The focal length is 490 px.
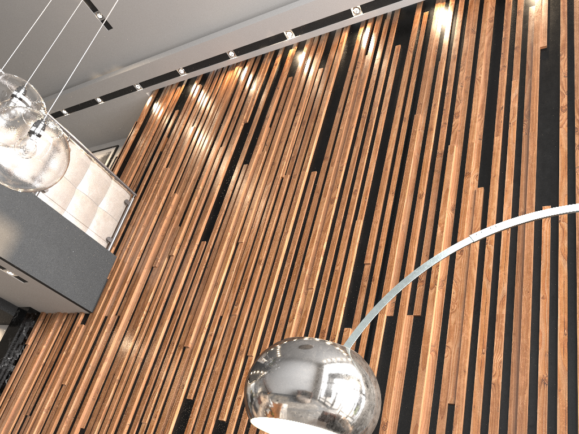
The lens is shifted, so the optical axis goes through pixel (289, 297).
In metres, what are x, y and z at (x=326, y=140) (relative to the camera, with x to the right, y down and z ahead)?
(0.31, -1.32, 4.16)

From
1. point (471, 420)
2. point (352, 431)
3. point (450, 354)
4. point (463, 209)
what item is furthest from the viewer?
point (463, 209)

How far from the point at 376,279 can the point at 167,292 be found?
6.06 feet

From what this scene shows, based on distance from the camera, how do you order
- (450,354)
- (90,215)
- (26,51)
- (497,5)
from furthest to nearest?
(26,51) → (90,215) → (497,5) → (450,354)

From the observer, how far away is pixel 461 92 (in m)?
3.68

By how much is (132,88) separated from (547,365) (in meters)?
5.80

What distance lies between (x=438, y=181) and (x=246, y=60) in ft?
10.6

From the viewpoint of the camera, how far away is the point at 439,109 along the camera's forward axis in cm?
372

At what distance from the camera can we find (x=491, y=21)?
391cm

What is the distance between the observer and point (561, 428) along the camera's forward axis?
2.29 m

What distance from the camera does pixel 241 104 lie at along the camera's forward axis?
5.09m

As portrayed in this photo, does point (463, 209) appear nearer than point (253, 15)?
Yes

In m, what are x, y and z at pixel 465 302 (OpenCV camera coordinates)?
(1.01, 0.03, 2.84)

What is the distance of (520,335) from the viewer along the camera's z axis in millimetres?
2597

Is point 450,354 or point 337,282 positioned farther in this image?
point 337,282

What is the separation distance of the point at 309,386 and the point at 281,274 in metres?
2.66

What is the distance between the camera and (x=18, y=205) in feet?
12.9

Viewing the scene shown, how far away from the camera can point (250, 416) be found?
1099mm

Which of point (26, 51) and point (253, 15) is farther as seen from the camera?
point (26, 51)

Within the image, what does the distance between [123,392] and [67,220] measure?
1632 millimetres

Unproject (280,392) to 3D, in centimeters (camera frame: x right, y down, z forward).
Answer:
(-2, 20, 102)

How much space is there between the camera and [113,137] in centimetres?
717

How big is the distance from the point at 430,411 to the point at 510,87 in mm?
2398
